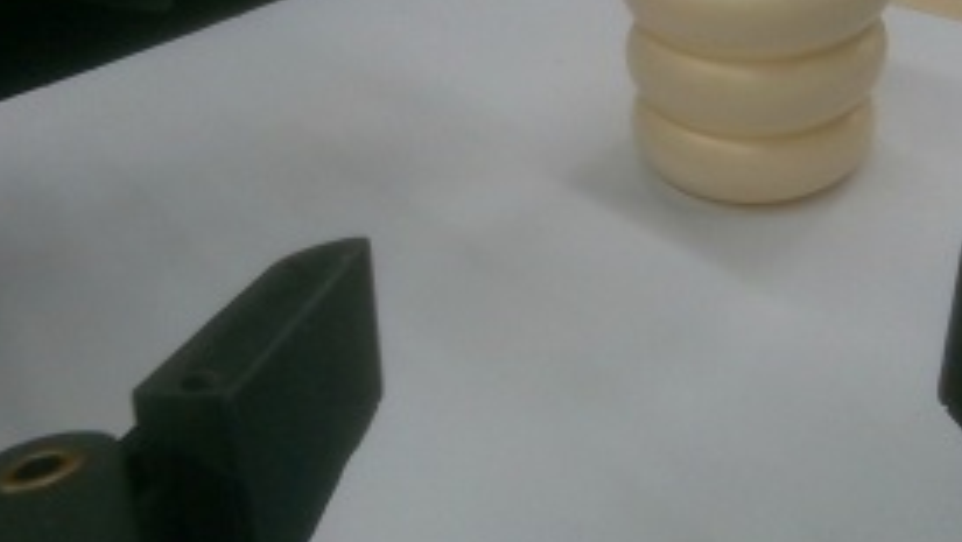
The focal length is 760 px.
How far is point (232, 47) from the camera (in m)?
0.471
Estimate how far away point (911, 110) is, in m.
0.356
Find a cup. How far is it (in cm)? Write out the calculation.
Position in the image: (757, 47)
Edge pixels: (627, 48), (883, 48)
Apparent size = 883 - 627 = 256 px
Actual size ≈ 9.5 cm
Distance from the camera = focal length · actual size / apparent size = 760 · 9.5 / 256 = 28.2 cm
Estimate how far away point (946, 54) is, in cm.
39.3
